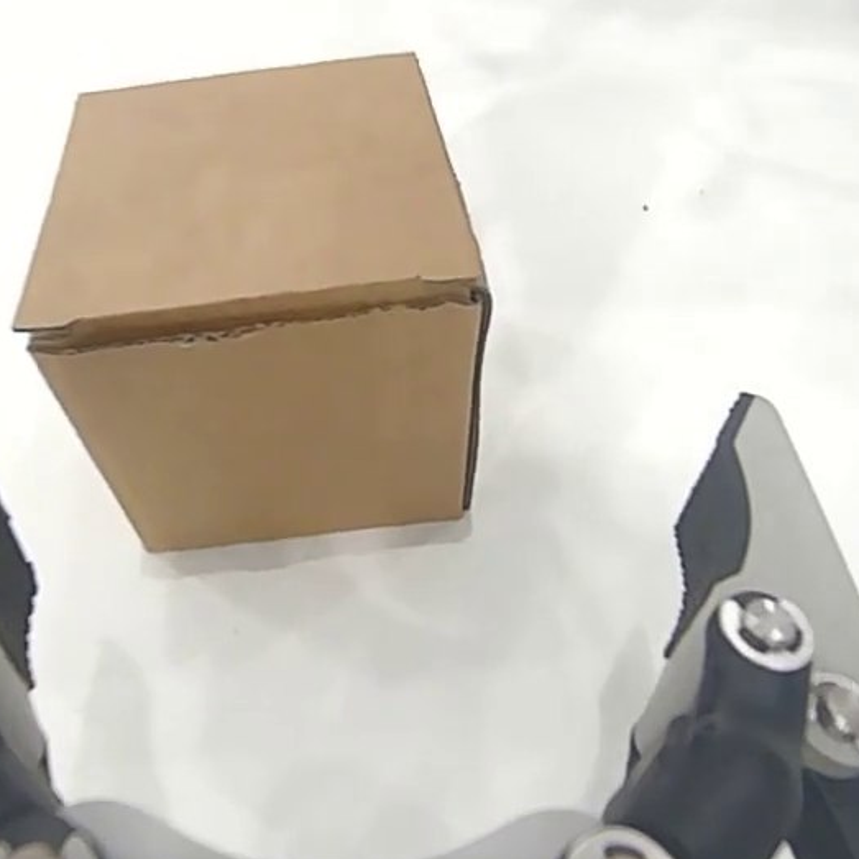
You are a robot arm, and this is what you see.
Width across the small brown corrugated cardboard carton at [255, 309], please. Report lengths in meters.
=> Best guess: 0.083m.
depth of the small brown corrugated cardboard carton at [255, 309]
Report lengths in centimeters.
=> Depth: 14.2cm.
